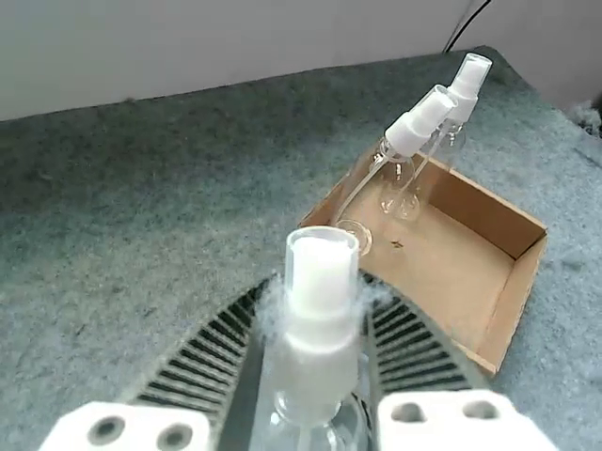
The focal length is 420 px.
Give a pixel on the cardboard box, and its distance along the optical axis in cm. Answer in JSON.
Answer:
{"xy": [489, 244], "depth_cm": 37.7}

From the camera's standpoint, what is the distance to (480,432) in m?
0.070

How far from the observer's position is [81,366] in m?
0.252

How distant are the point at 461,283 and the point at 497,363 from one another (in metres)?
0.090

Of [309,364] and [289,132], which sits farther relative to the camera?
[289,132]

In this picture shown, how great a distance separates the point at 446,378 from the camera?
0.282 feet

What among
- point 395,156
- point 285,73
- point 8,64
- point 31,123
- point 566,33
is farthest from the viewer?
point 566,33

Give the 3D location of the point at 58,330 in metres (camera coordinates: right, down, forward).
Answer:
(-0.149, 0.066, 0.262)

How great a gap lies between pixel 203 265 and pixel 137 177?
99 mm

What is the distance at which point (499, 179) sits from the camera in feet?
1.442

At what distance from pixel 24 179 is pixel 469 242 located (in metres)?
0.365

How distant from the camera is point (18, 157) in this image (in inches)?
13.18

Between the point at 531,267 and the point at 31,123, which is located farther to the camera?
the point at 31,123

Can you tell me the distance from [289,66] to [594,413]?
0.415 m

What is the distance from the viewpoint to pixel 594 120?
0.516 meters

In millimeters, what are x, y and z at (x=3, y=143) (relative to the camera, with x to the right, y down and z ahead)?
(-238, -64, 340)

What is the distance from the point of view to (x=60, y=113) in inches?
14.63

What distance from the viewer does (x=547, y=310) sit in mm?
349
